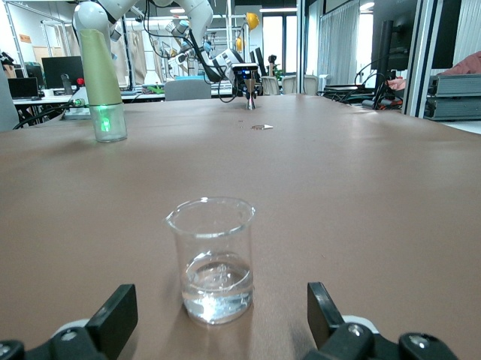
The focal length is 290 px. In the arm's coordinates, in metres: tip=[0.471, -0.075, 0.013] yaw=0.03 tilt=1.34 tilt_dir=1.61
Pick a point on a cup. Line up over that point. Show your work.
Cup: at (209, 226)
Spot straight below the gripper: (223, 290)
Offset right in the picture ≈ -0.010 m
Offset up in the picture ≈ 0.032 m
Picture right, in the arm's axes = (cos(yaw), sin(yaw)) = (cos(0.03), sin(0.03)) = (1.000, 0.030)
Picture up, in the arm's axes = (-sin(yaw), cos(yaw)) = (-0.030, 1.000)
Move = offset right * picture right + offset up * picture up = -0.010 * (1.000, 0.030) + 0.032 * (-0.030, 1.000) = (-0.011, 0.032) m
Target = tip + move = (0.471, -0.075) + (-0.011, 0.032) = (0.460, -0.043) m
Length of the move = sqrt((-0.011)^2 + 0.032^2) = 0.034 m
Lined up before moving (within 0.02 m)? 0.034 >= 0.02, so no
